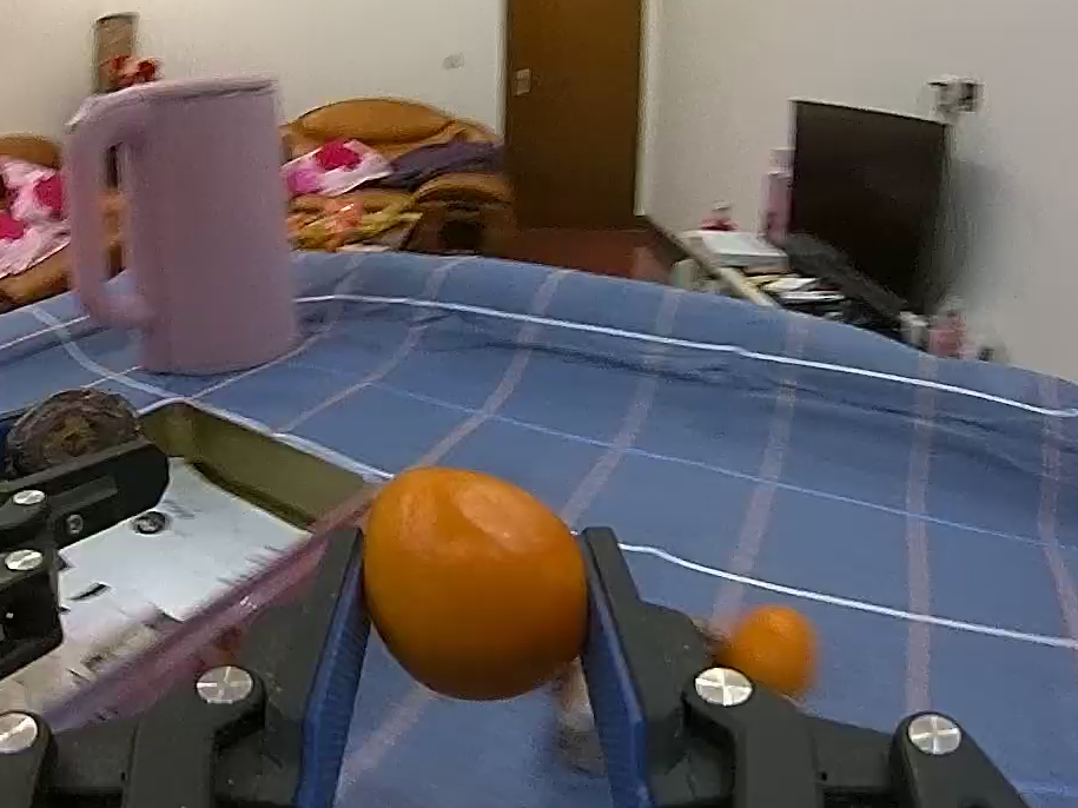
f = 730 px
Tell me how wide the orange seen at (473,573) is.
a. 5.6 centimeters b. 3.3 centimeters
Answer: b
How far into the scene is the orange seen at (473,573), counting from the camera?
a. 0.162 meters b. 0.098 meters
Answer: b
